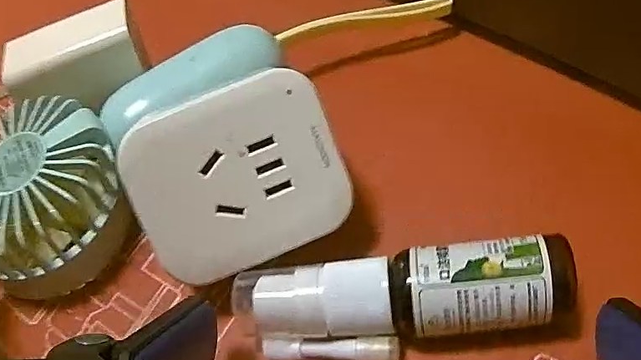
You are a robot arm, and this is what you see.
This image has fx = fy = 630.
In a Ken Burns effect going from the spray bottle located at column 417, row 288 to the socket cube located at column 234, row 175, does the view drift left or right?
(1) left
(2) right
Answer: 1
Were the socket cube located at column 234, row 175 and the spray bottle located at column 417, row 288 swapped, would the camera then see the socket cube located at column 234, row 175 to the right or left of the spray bottle located at column 417, row 288?
(1) right
(2) left
Answer: 1
